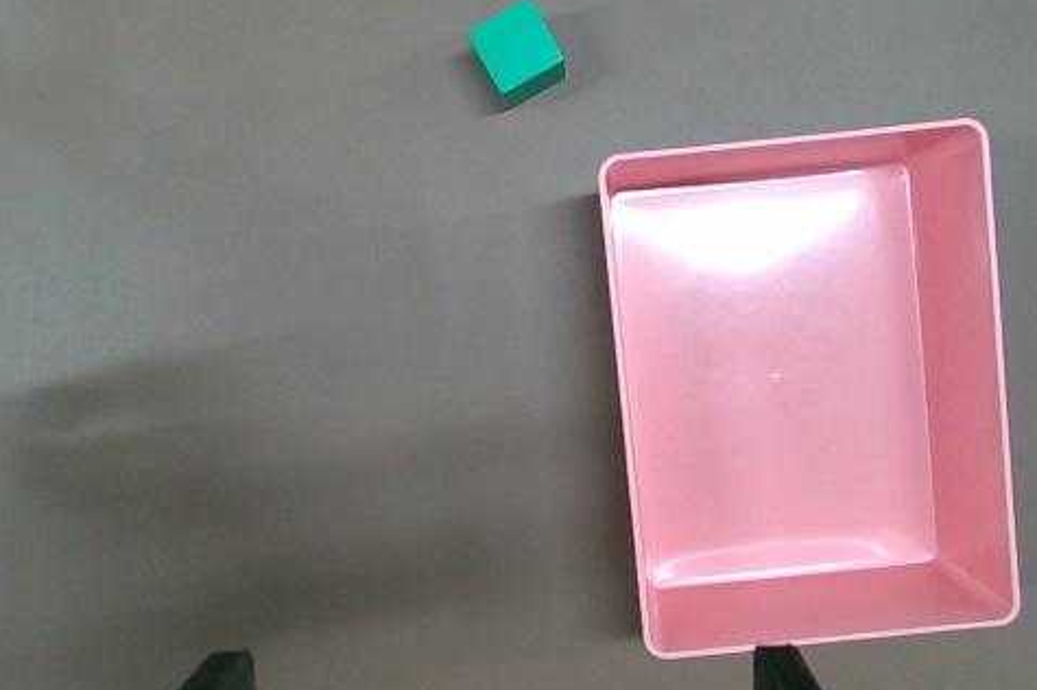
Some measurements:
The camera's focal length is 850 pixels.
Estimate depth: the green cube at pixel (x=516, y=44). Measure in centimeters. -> The camera is 56.6cm from the green cube at pixel (x=516, y=44).
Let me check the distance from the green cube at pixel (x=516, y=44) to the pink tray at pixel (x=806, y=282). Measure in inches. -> ~10.5in
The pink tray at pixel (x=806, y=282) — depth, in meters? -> Looks like 0.617m.
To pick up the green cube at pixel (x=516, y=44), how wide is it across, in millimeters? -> About 48mm, judging by the image.
